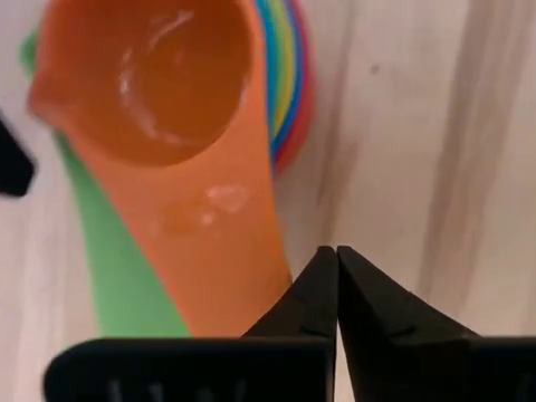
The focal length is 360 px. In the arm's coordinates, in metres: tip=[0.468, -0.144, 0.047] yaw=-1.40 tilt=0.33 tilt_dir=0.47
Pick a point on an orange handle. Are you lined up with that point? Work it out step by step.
Orange handle: pixel (280, 268)
Going straight down, the gripper lands at: (339, 245)
Offset right in the image ≈ -0.016 m
Offset up in the image ≈ 0.003 m
Image right, in the arm's axes = (cos(yaw), sin(yaw)) = (cos(-1.40), sin(-1.40)) = (0.170, -0.985)
Image up, in the arm's axes = (-sin(yaw), cos(yaw)) = (0.985, 0.170)
Move = offset right * image right + offset up * image up = -0.016 * (0.170, -0.985) + 0.003 * (0.985, 0.170) = (0.000, 0.016) m
Goal = tip + move = (0.468, -0.144) + (0.000, 0.016) = (0.468, -0.128) m
Length of the move = sqrt(0.000^2 + 0.016^2) = 0.016 m
Lined up (within 0.02 m)? 0.016 < 0.02, so yes
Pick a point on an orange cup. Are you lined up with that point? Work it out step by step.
Orange cup: pixel (158, 78)
Going straight down, the gripper lands at: (339, 245)
Offset right in the image ≈ -0.056 m
Offset up in the image ≈ 0.058 m
Image right, in the arm's axes = (cos(yaw), sin(yaw)) = (cos(-1.40), sin(-1.40)) = (0.170, -0.985)
Image up, in the arm's axes = (-sin(yaw), cos(yaw)) = (0.985, 0.170)
Move = offset right * image right + offset up * image up = -0.056 * (0.170, -0.985) + 0.058 * (0.985, 0.170) = (0.048, 0.065) m
Goal = tip + move = (0.468, -0.144) + (0.048, 0.065) = (0.516, -0.079) m
Length of the move = sqrt(0.048^2 + 0.065^2) = 0.081 m
Lined up (within 0.02 m)? 0.081 >= 0.02, so no
